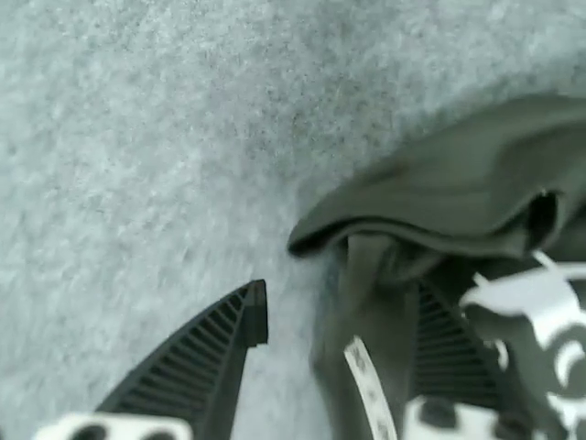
Query: Pixel x=512, y=291 or pixel x=487, y=47: which one is farther away from the camera?
(A) pixel x=512, y=291
(B) pixel x=487, y=47
Result: B
Query: For this image, is the camera closer to pixel x=293, y=338 or not, when compared with pixel x=547, y=153?
(A) Yes
(B) No
Result: B
Query: the depth at pixel x=29, y=165?
(A) 32.5 inches
(B) 7.9 inches
(C) 12.6 inches
(D) 20.3 inches
Result: B
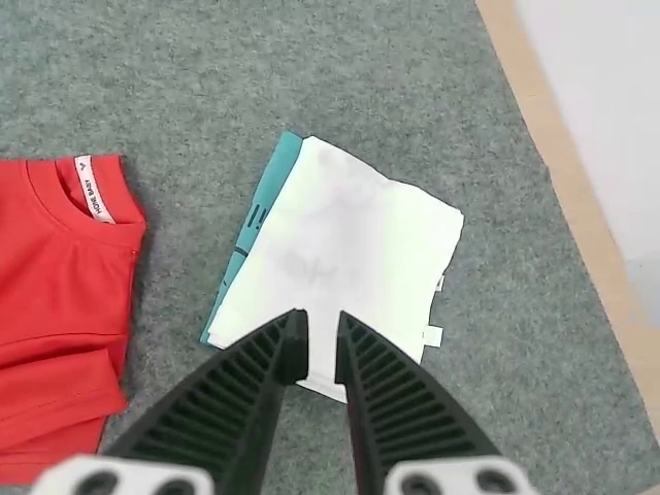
Query: Pixel x=111, y=410 or pixel x=340, y=30: which one is farther away from the camera?
(A) pixel x=111, y=410
(B) pixel x=340, y=30
Result: B
Query: For this image, is the camera closer to pixel x=542, y=177 or not, when compared with pixel x=555, y=416?
(A) Yes
(B) No
Result: B
Query: the depth at pixel x=494, y=18?
(A) 19.7 inches
(B) 9.7 inches
Result: A
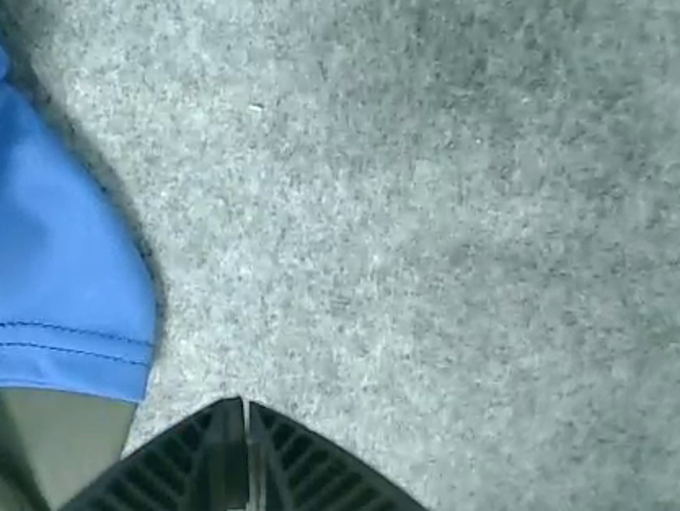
Query: the depth at pixel x=52, y=276?
(A) 3.7 inches
(B) 7.7 inches
(C) 15.8 inches
(D) 32.6 inches
Result: B
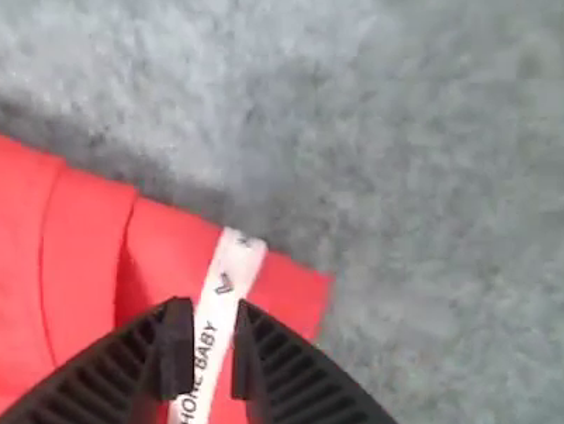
Query: the depth at pixel x=211, y=62?
(A) 9.5 inches
(B) 16.9 inches
(C) 5.4 inches
(D) 30.0 inches
Result: C
